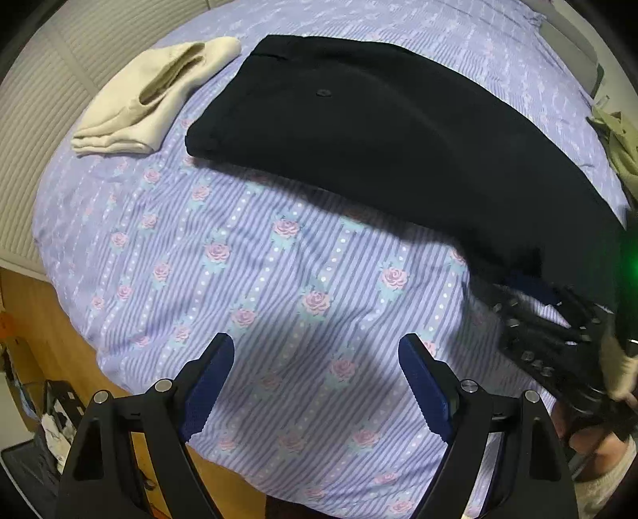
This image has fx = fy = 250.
Operator: distance from camera to point <155, 440>? A rough figure will do.
Robot: I'd say 2 in.
Operator: Which is the more faraway one, point <382, 357> or the purple floral striped sheet at pixel <239, 259>?
Robot: I think the purple floral striped sheet at pixel <239, 259>.
Operator: Looking at this photo, what's the depth of point <290, 432>? A rough figure will do.
Robot: Close to 7 in.
Operator: Give me the depth of the folded cream garment at pixel <156, 96>. A rough figure will do.
Robot: 9 in.
Operator: From the camera, how far is point <398, 107>? A rough figure will do.
Robot: I'd estimate 8 in.
